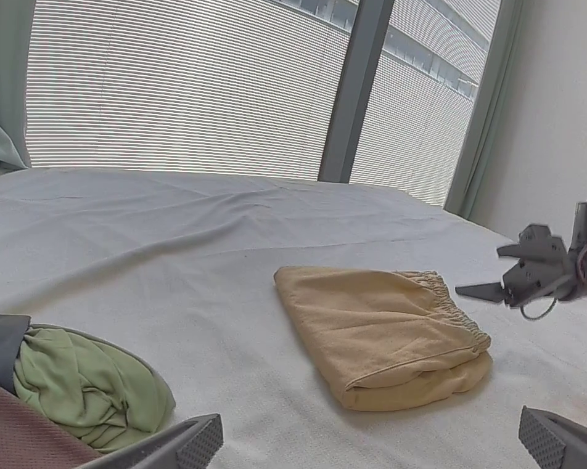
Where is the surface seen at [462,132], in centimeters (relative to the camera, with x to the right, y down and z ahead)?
(107.4, -69.5, 185.3)

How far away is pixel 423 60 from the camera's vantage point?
5.015 feet

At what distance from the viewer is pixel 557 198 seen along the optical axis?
1.52 m

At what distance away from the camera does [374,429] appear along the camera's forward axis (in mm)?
249

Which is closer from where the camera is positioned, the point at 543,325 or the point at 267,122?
the point at 543,325

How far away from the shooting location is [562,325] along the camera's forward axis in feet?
1.48

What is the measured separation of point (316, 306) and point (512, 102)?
215.6 centimetres

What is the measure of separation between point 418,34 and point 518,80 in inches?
33.01

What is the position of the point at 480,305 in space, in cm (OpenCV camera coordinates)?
(31.9, 12.2, 47.8)

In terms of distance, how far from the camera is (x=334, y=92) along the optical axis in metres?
1.49

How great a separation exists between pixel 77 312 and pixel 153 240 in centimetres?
21.6

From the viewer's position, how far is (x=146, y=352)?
30.4cm

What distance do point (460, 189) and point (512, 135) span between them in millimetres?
510

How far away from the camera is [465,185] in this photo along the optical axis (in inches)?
73.98

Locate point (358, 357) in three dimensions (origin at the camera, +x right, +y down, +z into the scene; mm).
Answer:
(60, 119, 291)

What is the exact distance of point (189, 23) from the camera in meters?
1.04

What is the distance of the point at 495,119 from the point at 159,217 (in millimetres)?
2023

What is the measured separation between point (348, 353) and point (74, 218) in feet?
1.84

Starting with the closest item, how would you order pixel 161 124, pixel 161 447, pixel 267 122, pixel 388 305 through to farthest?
pixel 161 447, pixel 388 305, pixel 161 124, pixel 267 122

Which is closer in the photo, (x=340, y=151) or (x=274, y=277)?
(x=274, y=277)

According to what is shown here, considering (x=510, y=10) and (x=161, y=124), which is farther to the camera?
(x=510, y=10)

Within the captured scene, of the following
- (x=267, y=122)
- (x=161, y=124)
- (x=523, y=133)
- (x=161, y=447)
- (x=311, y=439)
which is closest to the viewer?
(x=161, y=447)

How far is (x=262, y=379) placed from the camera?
0.29m
